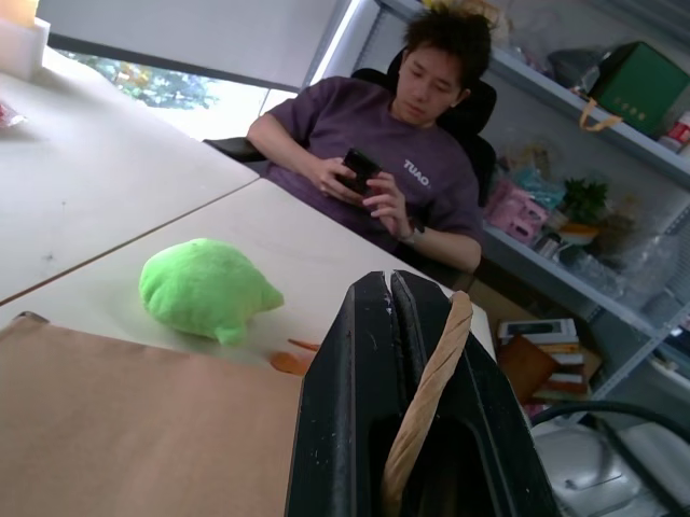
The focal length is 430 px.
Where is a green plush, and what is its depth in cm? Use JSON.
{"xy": [199, 285], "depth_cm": 29.2}
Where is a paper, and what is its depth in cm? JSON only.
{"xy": [119, 428], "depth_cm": 21.7}
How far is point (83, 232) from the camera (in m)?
0.34
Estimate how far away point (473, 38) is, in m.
0.93
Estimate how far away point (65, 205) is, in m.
0.36
